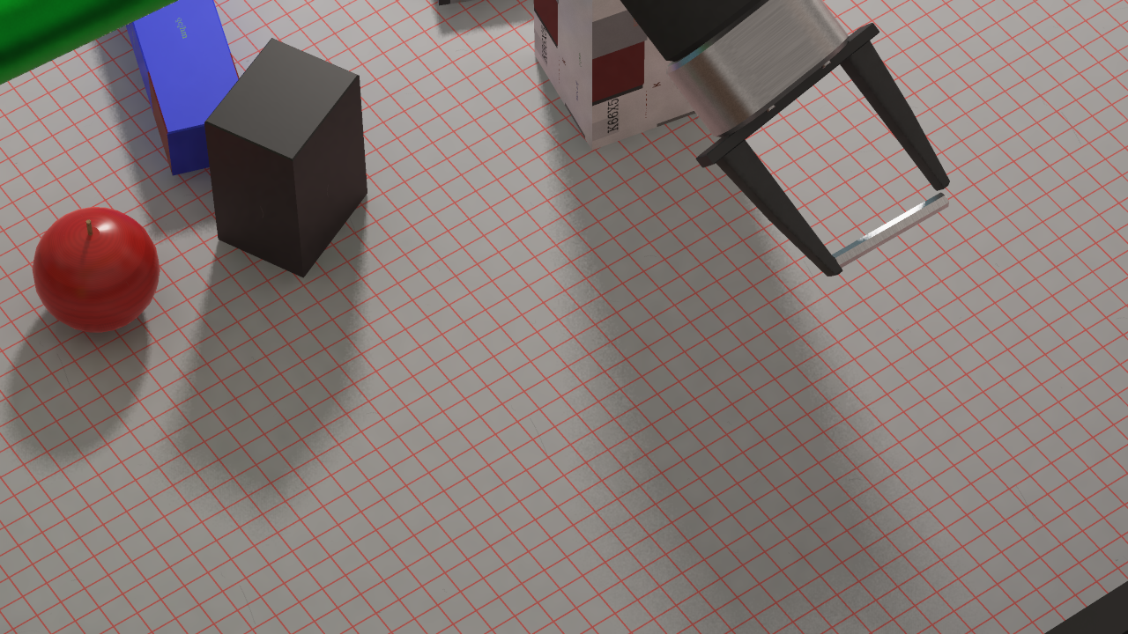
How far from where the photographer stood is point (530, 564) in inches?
78.43

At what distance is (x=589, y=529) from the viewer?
6.577ft

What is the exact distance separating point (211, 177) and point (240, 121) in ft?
0.16

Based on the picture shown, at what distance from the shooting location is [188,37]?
7.074 feet

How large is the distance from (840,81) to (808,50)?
14.28 inches

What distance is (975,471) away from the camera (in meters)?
2.02

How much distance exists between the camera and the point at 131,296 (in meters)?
2.05

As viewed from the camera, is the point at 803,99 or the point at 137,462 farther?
the point at 803,99

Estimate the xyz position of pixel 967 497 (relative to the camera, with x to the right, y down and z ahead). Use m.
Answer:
(0.205, 0.092, 2.016)

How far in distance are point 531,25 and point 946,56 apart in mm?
231

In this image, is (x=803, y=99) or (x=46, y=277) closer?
(x=46, y=277)

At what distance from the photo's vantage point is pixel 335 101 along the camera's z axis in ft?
6.71

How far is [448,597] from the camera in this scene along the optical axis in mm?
1981

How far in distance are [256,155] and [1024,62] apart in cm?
44.4

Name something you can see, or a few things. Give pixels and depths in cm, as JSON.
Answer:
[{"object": "box", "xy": [286, 157], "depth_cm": 202.4}]

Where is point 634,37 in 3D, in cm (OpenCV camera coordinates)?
(3.7, -14.8, 209.4)

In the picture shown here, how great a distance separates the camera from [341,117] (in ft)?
6.75
